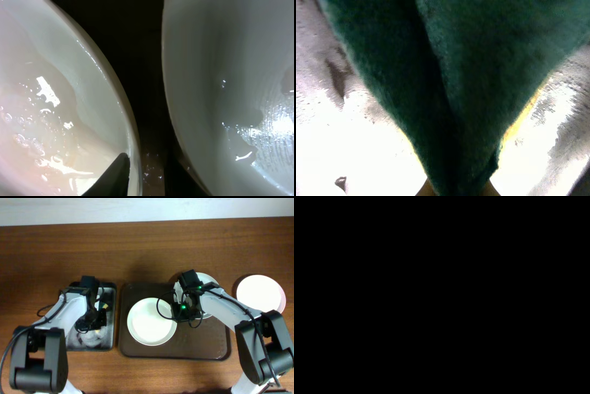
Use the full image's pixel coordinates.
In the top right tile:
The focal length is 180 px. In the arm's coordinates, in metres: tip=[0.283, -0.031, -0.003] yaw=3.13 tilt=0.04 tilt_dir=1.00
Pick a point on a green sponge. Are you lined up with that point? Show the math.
Green sponge: pixel (464, 82)
Where the gripper would land: (458, 156)
Offset right in the image ~ 0.002 m
Offset up in the image ~ 0.046 m
Image right, in the arm's axes = (cos(yaw), sin(yaw)) = (cos(3.13), sin(3.13)) = (-1.000, 0.012)
Image up, in the arm's axes = (-sin(yaw), cos(yaw)) = (-0.012, -1.000)
Move = offset right * image right + offset up * image up = 0.002 * (-1.000, 0.012) + 0.046 * (-0.012, -1.000) = (-0.003, -0.046) m
Goal = tip + move = (0.283, -0.031) + (-0.003, -0.046) = (0.280, -0.077) m
Length of the move = sqrt((-0.003)**2 + (-0.046)**2) = 0.046 m
Lined up (within 0.02 m)? 0.046 >= 0.02, so no
